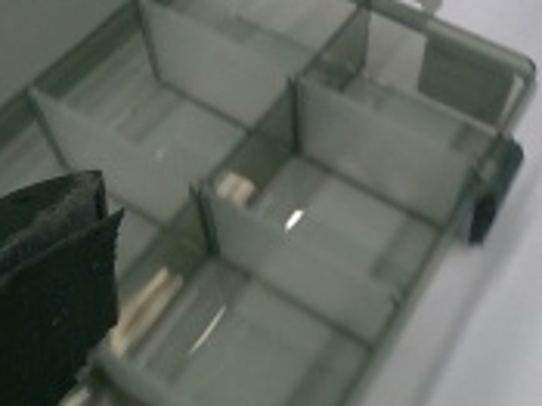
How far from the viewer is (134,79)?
10.42 inches

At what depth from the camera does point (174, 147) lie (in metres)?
0.25

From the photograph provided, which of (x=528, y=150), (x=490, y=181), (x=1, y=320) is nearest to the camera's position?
(x=1, y=320)

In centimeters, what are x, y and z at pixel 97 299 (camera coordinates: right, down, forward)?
(-2.1, 1.2, 8.7)

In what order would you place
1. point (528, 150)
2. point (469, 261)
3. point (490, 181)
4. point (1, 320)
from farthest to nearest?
point (528, 150) → point (469, 261) → point (490, 181) → point (1, 320)

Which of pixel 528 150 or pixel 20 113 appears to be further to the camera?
pixel 528 150

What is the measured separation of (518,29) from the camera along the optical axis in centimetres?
27.7

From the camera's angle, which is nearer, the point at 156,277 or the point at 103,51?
the point at 156,277

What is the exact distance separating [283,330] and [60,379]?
0.14 m

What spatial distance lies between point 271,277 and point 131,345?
1.78 inches

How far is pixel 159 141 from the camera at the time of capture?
0.25 meters

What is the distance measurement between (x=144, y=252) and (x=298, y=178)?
7.3 centimetres

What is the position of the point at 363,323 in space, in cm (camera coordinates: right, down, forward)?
(2.8, 3.5, 19.9)

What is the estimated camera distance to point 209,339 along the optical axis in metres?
0.21

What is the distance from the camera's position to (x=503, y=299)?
214mm

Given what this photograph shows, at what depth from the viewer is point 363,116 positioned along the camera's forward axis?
208 millimetres

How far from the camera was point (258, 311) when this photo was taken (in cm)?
21.6

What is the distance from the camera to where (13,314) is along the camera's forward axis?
74 mm

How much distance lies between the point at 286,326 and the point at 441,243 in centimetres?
5.7

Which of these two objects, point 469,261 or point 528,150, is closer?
point 469,261

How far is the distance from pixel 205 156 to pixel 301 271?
72mm

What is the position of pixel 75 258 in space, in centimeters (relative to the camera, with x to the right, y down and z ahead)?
(-2.2, 0.6, 8.3)

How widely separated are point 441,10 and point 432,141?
0.363 ft
